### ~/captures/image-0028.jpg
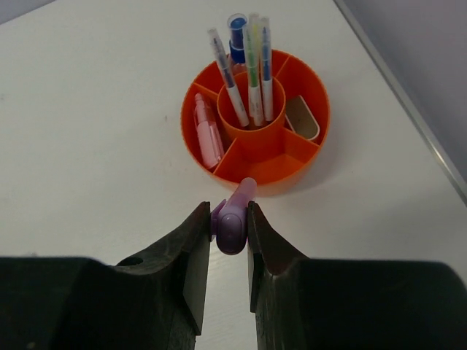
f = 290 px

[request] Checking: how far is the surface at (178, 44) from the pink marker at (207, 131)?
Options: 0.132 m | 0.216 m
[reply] 0.216 m
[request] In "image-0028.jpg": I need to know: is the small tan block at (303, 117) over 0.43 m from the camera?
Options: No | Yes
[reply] No
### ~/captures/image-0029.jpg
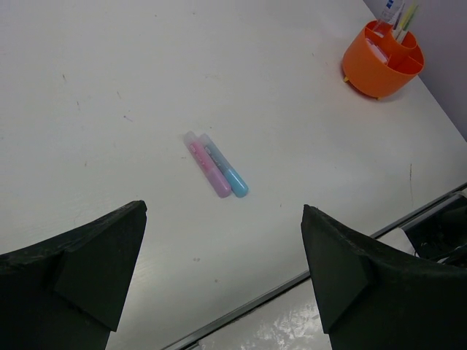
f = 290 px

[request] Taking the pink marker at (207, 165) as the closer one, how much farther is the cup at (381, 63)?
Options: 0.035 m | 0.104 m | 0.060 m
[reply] 0.104 m
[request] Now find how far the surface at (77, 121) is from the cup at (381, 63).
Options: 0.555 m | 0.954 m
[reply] 0.555 m
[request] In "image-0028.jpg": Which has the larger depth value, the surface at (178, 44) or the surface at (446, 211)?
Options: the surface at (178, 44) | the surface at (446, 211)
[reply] the surface at (178, 44)
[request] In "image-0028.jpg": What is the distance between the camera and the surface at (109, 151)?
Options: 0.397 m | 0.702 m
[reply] 0.397 m
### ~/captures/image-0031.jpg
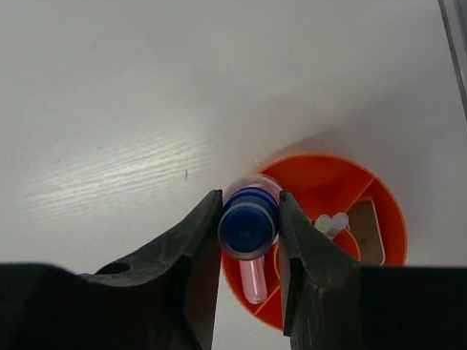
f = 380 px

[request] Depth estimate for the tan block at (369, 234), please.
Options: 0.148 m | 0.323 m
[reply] 0.323 m
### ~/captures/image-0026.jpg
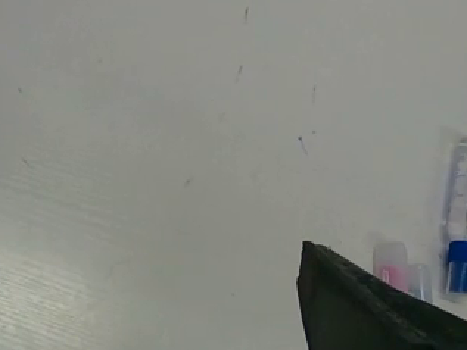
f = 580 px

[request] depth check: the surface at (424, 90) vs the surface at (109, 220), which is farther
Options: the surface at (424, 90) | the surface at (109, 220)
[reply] the surface at (424, 90)
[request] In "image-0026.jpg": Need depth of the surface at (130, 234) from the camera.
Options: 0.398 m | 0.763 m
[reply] 0.398 m
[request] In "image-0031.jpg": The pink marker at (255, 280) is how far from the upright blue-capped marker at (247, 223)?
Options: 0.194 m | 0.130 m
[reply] 0.194 m
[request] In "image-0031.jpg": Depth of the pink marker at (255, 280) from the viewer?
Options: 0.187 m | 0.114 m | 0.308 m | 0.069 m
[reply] 0.308 m
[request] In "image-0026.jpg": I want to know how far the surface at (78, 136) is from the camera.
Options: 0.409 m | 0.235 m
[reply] 0.409 m
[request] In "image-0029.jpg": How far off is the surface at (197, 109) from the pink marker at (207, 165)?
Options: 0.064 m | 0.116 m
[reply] 0.116 m
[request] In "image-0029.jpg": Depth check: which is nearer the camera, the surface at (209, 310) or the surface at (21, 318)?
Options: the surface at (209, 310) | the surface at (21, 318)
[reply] the surface at (21, 318)
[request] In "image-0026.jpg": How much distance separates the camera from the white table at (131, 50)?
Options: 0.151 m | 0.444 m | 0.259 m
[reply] 0.444 m
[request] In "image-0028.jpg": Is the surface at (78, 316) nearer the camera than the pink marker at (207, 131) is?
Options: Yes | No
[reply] Yes
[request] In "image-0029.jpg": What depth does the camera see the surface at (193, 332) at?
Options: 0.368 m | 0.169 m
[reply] 0.368 m
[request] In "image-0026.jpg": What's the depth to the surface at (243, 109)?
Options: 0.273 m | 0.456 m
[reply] 0.456 m
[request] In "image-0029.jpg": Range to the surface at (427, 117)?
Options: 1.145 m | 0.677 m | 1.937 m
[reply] 0.677 m
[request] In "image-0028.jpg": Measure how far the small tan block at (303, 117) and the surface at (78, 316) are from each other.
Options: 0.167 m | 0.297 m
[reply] 0.297 m
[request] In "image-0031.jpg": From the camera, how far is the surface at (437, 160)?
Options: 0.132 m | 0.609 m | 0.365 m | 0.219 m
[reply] 0.365 m
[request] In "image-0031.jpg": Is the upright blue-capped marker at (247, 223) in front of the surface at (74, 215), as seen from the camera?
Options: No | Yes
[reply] Yes
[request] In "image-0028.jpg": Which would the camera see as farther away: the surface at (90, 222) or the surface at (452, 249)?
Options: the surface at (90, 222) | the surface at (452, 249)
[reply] the surface at (90, 222)
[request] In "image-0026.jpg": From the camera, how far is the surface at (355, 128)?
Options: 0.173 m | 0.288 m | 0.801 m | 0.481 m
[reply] 0.481 m
